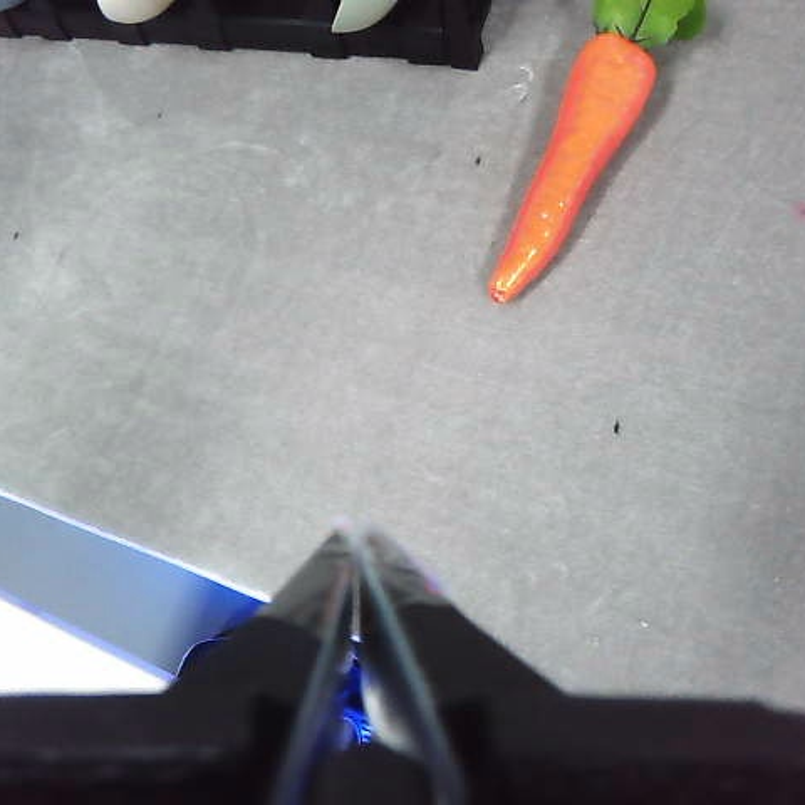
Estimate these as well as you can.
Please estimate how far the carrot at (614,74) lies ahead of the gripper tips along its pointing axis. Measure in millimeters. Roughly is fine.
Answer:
276 mm
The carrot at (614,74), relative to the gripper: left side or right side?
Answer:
right
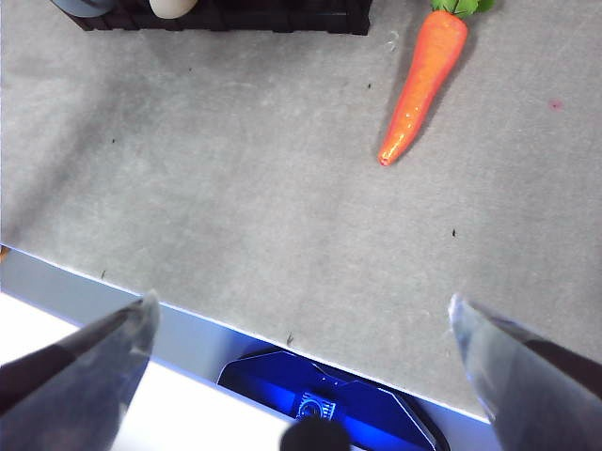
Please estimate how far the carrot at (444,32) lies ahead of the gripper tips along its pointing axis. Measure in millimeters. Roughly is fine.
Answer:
274 mm
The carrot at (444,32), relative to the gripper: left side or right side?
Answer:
right
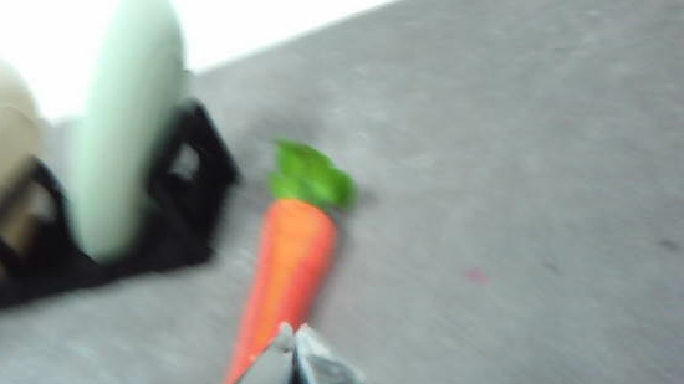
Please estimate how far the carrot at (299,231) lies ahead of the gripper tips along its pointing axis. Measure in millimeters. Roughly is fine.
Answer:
195 mm
